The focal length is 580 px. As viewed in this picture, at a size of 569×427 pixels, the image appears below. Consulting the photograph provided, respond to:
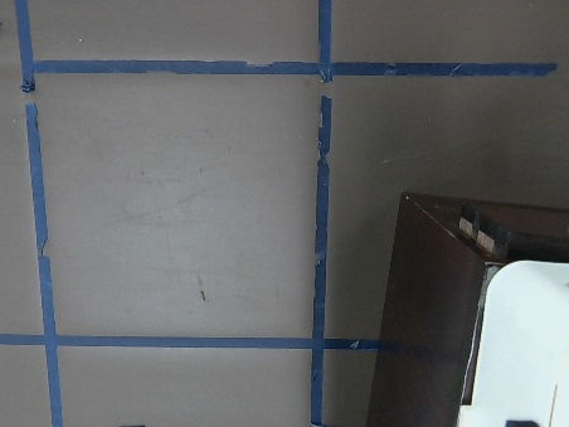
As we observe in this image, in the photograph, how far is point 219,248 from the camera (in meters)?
0.50

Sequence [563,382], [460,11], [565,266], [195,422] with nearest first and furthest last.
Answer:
[563,382], [565,266], [460,11], [195,422]

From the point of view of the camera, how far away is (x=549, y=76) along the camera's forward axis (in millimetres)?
470

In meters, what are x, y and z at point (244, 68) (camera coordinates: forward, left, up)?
(0.467, 0.032, 0.115)

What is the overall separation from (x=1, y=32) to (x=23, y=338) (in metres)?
0.26

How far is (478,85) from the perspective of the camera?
0.47 m

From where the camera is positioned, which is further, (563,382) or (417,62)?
(417,62)

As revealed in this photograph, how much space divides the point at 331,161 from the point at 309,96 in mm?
56

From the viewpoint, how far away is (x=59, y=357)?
1.703ft

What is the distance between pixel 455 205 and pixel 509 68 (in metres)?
0.12

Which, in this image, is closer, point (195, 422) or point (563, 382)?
point (563, 382)

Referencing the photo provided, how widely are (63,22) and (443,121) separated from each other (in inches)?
12.27

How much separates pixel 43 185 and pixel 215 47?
18.4 cm

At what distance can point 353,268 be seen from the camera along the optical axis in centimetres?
50.2

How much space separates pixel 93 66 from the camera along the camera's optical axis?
1.530ft

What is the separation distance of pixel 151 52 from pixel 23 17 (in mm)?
103

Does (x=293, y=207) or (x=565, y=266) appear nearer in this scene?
(x=565, y=266)

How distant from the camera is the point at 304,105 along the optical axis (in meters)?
0.47

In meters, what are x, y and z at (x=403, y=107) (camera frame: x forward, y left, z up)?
(0.474, -0.096, 0.085)

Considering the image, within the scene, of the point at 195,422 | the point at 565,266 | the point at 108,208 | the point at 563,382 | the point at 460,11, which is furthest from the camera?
the point at 195,422

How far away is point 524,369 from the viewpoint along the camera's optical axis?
9.53 inches

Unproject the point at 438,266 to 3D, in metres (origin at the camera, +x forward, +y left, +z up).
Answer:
(0.358, -0.094, -0.032)

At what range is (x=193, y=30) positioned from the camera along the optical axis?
461mm
